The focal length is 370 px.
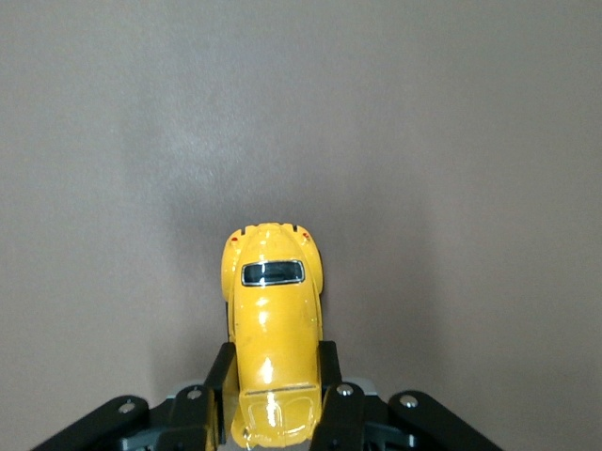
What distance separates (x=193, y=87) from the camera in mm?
181

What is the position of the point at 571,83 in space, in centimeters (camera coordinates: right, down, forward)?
(15.0, -8.0, 20.1)

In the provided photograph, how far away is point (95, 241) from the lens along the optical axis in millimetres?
178

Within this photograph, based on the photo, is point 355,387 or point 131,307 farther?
point 131,307

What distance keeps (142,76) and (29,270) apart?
0.359ft

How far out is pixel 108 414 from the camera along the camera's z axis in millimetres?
104

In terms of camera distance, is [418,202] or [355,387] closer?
[355,387]

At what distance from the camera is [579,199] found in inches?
7.98

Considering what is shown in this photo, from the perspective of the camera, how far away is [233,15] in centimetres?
18.3

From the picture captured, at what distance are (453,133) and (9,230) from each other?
0.229m

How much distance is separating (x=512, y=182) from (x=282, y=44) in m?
0.144

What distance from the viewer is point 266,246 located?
159 millimetres

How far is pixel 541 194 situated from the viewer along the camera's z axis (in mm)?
200

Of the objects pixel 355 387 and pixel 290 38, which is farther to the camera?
pixel 290 38

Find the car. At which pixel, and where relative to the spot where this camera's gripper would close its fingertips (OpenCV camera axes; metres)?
[273, 330], offset (-0.001, -0.018, -0.016)

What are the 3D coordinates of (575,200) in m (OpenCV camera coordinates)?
(0.153, -0.015, 0.202)

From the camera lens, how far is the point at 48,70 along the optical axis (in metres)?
0.175

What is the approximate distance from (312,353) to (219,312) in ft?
0.189
